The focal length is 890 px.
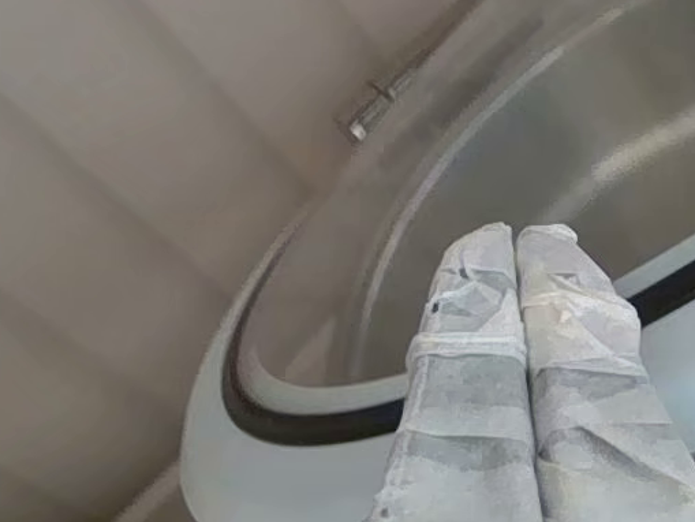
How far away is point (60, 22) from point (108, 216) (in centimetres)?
9.7

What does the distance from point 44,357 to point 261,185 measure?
0.472ft

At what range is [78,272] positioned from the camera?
0.47 meters

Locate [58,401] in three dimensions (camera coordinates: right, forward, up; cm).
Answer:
(-15.4, 49.2, -7.6)

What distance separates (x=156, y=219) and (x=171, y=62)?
8.1 cm

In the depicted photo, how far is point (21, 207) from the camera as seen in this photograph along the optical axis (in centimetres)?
44.2

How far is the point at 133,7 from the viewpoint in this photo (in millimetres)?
423

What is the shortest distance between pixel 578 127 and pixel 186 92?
0.627ft

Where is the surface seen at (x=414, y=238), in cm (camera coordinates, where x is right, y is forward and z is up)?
(2.9, 38.5, 0.9)

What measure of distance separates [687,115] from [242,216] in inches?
9.27

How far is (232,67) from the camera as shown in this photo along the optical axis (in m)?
0.46

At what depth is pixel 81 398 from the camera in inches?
19.57

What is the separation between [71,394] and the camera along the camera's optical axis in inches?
19.46

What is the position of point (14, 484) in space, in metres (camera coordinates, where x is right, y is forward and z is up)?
(-0.181, 0.500, -0.123)

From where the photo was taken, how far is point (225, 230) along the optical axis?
49.2 cm

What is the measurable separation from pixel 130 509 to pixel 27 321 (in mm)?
126

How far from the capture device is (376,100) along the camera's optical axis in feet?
1.37

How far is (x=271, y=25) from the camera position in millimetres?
455
